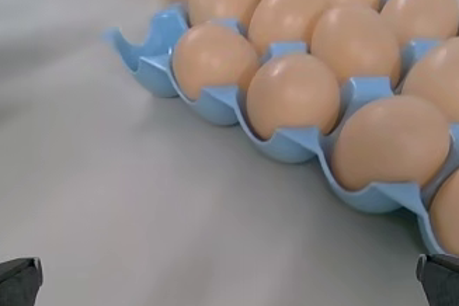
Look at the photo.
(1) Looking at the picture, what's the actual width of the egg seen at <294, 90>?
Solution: Roughly 3.9 centimetres
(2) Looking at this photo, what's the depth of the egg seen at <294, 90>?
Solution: Roughly 22.8 centimetres
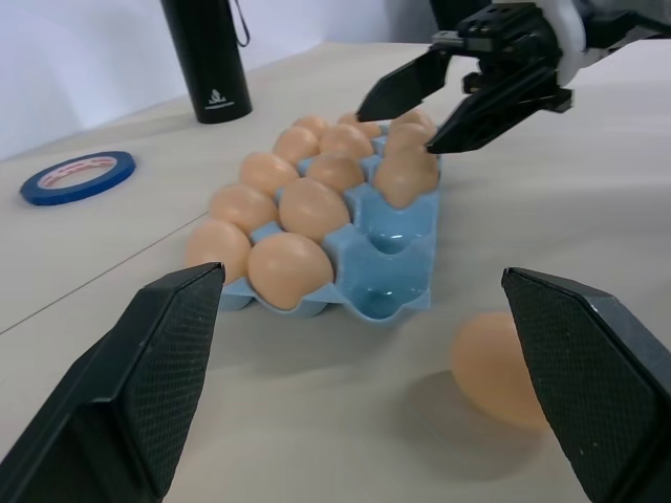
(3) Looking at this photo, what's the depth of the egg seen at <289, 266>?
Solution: Roughly 19.6 centimetres
